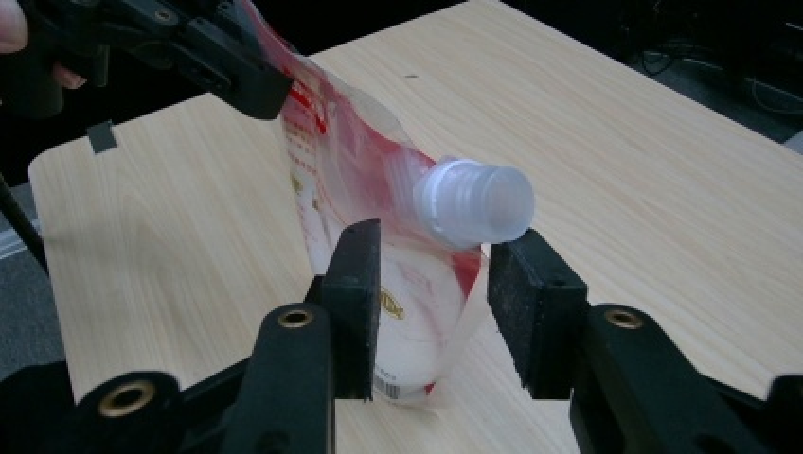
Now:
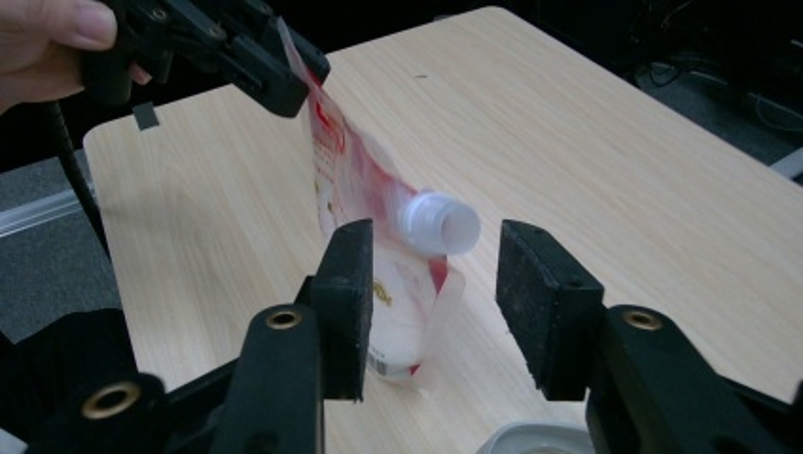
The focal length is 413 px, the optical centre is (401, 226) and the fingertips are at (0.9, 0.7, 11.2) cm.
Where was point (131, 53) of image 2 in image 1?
[52, 51]
